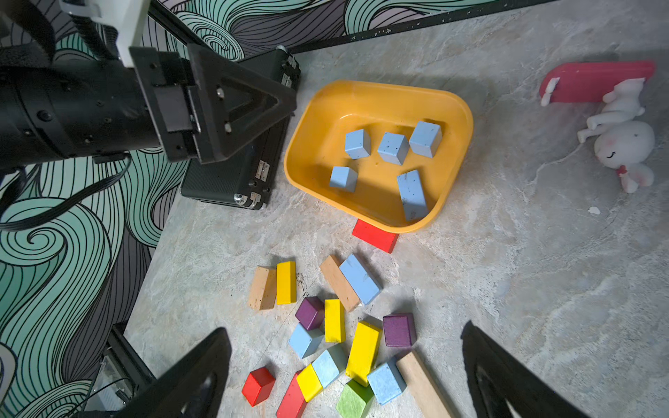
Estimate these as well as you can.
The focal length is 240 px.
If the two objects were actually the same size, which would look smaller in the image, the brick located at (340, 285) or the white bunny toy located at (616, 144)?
the brick
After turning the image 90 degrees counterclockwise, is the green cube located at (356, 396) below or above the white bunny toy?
below
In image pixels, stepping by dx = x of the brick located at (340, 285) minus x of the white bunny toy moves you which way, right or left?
left
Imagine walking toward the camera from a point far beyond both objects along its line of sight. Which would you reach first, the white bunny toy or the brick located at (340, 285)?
the brick
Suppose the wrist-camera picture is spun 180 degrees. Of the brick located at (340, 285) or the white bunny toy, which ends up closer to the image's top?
the brick
